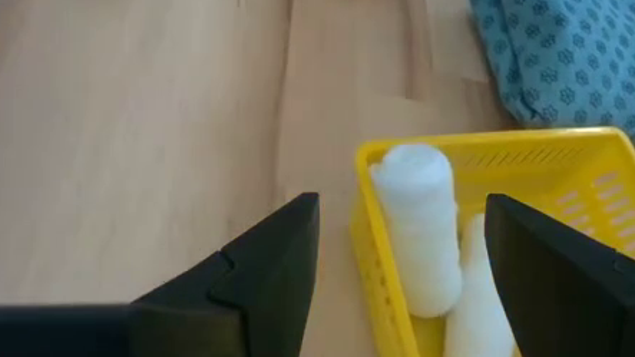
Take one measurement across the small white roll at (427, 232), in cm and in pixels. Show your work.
Real size ≈ 7.1 cm
Edge pixels: (404, 145), (449, 309)
Size in pixels = √((449 − 404)² + (309 − 145)²) = 170 px
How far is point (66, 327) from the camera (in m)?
0.034
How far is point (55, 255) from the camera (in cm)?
17.6
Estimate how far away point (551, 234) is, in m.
0.080
